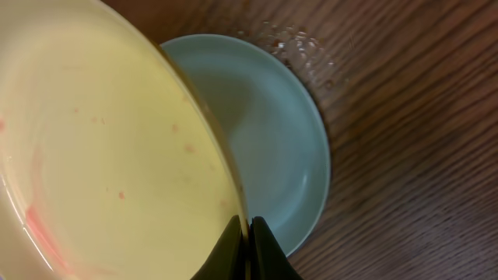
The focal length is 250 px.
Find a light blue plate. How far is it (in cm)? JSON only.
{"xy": [271, 133], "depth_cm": 19.1}
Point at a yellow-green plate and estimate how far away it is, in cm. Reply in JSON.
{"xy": [102, 155], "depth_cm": 12.8}
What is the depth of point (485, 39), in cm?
14.6
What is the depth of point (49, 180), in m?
0.14
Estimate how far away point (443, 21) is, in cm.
15.1
